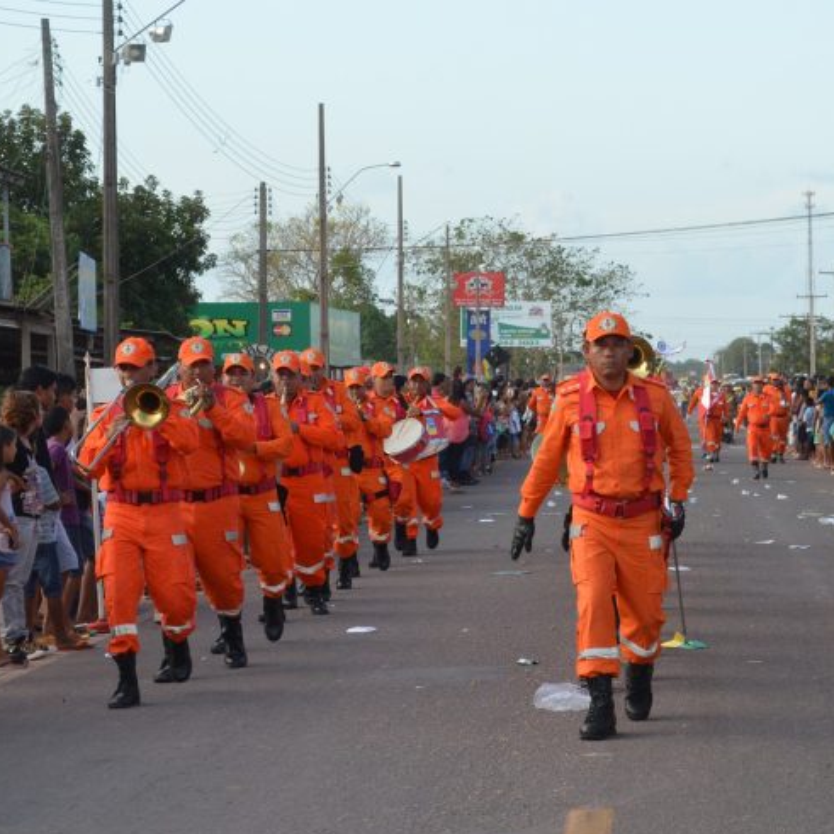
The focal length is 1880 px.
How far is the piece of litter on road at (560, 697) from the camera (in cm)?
1011.7
